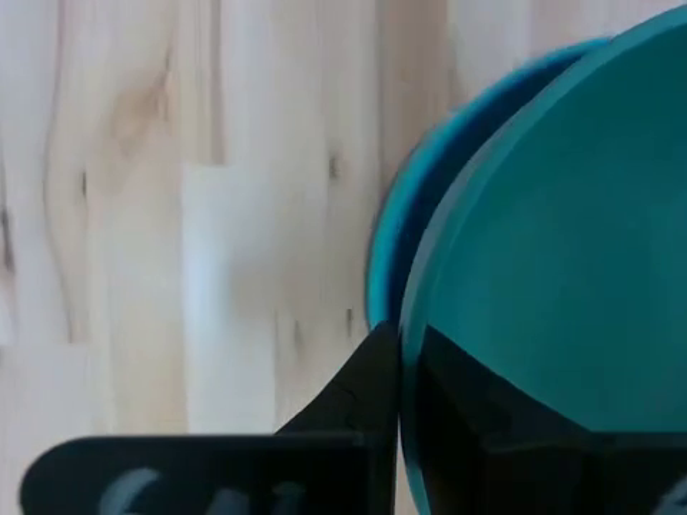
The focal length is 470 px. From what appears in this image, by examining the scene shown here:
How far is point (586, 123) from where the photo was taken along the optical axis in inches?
4.27

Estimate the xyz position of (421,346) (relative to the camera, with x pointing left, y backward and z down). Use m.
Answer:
(-0.015, -0.089, 0.017)

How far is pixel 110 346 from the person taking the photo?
0.740 feet

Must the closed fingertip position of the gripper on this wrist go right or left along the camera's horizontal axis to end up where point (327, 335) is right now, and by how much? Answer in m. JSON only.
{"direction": "left", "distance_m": 0.021}

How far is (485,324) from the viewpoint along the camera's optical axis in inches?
4.77

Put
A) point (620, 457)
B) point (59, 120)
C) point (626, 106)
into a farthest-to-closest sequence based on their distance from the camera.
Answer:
point (59, 120) → point (626, 106) → point (620, 457)

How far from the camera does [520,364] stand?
0.127 m

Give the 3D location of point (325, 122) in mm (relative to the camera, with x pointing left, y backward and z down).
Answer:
(9, -229, -67)

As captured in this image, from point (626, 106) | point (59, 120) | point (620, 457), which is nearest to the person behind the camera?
point (620, 457)

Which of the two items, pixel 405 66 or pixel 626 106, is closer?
pixel 626 106

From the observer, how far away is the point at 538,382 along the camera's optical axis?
0.129m

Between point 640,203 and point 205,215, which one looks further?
point 205,215

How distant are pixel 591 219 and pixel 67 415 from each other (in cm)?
24.1

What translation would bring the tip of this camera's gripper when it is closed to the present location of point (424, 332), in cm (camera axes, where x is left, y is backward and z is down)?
(-0.3, 1.8, -0.5)

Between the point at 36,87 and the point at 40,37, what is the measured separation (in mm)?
23

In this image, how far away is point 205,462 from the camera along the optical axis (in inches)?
1.37

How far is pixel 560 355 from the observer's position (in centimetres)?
13.0

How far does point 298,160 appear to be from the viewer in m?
0.229

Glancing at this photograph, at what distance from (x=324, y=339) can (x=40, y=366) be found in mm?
136

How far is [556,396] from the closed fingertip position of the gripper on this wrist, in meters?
0.056

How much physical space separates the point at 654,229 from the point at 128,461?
0.139m

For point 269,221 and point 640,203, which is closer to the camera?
point 640,203

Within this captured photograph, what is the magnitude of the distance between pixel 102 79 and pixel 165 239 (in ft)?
0.263

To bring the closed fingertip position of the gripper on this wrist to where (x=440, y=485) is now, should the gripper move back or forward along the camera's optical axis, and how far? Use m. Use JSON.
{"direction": "back", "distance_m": 0.034}

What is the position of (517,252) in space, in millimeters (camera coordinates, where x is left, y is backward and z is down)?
(-45, -119, -1)

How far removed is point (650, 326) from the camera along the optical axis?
0.132m

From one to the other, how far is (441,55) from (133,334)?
0.674 feet
